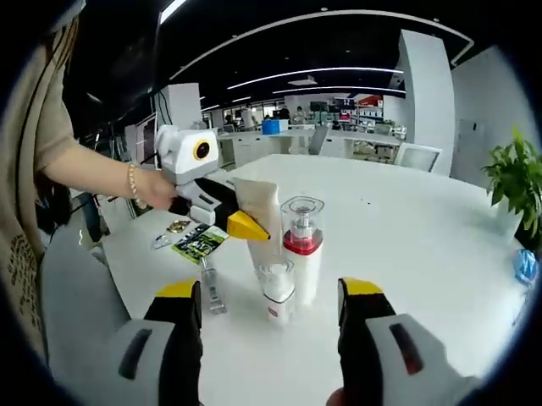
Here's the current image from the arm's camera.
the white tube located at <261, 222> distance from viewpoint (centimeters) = 20
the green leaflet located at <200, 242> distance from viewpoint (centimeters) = 40
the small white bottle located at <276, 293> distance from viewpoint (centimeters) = 16
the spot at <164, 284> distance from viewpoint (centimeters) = 28
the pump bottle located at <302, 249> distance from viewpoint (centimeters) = 17
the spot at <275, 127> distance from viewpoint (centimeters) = 280
